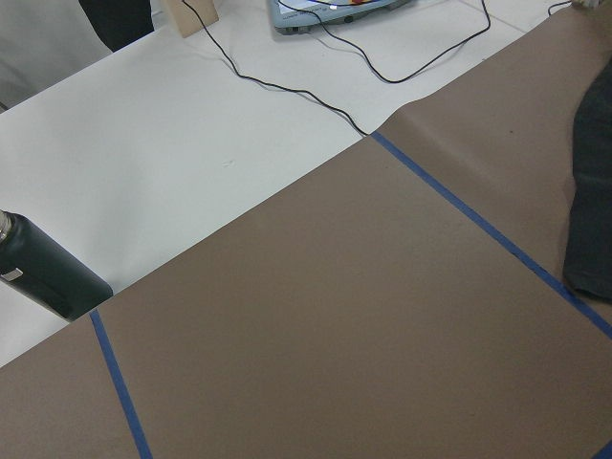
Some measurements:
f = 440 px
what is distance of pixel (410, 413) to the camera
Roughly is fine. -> 0.39 metres.
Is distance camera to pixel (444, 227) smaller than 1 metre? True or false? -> True.
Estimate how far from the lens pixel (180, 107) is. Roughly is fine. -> 0.85 metres.
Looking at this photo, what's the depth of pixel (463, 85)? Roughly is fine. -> 0.59 metres.
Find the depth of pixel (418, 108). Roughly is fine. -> 0.58 metres.
